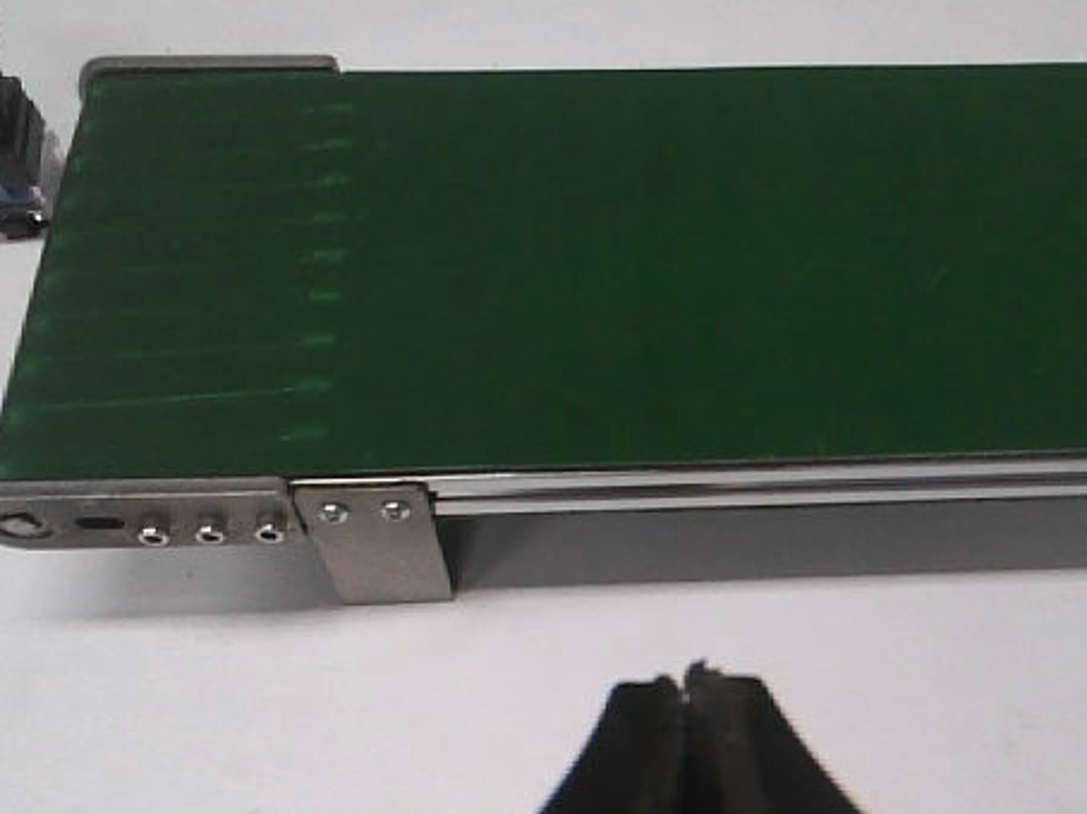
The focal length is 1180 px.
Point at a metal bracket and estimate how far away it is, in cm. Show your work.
Position in the image: (372, 530)
Opposite edges: (314, 542), (439, 542)
Apparent span = 439 - 314 = 125 px
Actual span ≈ 3.3 cm
Distance = focal length × actual span / apparent span = 1180 × 3.3 / 125 = 31.2 cm
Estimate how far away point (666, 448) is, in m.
0.315
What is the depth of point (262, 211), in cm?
35.1
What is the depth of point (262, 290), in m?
0.336
